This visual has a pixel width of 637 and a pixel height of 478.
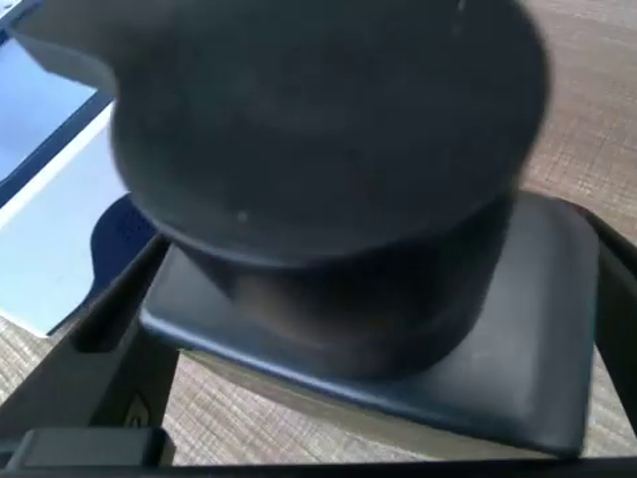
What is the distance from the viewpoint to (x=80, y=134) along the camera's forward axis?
0.15m

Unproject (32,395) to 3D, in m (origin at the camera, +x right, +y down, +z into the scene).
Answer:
(-0.045, 0.024, 0.069)

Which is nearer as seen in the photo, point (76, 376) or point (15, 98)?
point (76, 376)

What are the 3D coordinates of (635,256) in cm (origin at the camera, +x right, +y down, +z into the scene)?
(6.6, 0.4, 8.6)

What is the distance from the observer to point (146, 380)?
0.08 metres

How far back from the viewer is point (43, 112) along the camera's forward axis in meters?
0.16

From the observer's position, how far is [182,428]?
6.41 inches

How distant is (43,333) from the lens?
177 millimetres

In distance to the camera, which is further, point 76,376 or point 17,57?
point 17,57

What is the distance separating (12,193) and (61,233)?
0.067 feet

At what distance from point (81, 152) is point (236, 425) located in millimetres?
111

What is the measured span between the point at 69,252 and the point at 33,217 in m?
0.02

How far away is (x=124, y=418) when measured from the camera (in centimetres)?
7.5

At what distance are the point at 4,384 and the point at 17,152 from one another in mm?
98

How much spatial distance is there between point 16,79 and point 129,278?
0.447 feet

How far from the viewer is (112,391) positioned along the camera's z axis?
7.1 cm

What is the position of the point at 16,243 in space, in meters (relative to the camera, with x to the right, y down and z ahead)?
(-0.102, 0.002, 0.151)

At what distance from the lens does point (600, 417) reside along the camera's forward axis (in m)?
0.13

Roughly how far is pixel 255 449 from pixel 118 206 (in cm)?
10.4

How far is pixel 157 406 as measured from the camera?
88 millimetres
